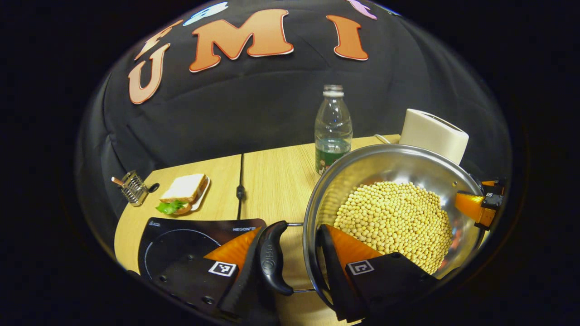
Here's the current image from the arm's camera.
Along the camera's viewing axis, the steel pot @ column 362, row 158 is 0.180 m out.
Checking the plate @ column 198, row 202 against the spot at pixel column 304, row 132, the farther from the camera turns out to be the spot at pixel column 304, row 132.
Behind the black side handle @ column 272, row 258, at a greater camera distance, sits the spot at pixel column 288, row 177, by 0.261 m.
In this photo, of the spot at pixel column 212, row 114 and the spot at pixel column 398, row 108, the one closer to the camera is the spot at pixel column 212, row 114.
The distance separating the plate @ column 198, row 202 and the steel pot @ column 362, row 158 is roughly 0.334 m.
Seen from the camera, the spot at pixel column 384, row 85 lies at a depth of 0.427 m.
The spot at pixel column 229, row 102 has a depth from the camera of 0.416 m.
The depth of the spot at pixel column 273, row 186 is 0.318 m.
